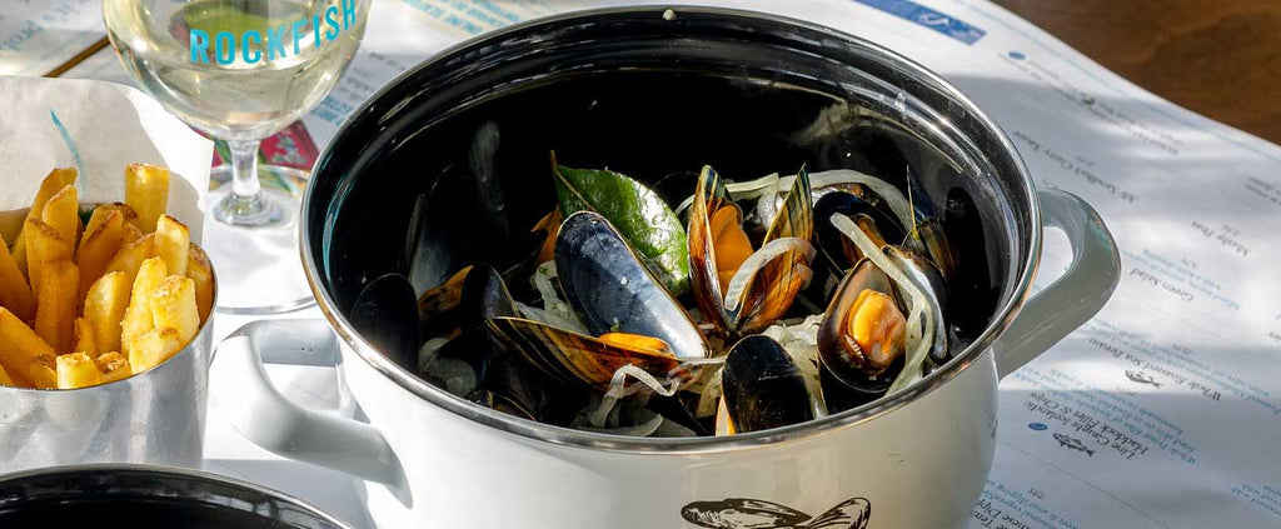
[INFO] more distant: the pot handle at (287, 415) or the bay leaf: the bay leaf
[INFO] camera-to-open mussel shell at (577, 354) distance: 51 centimetres
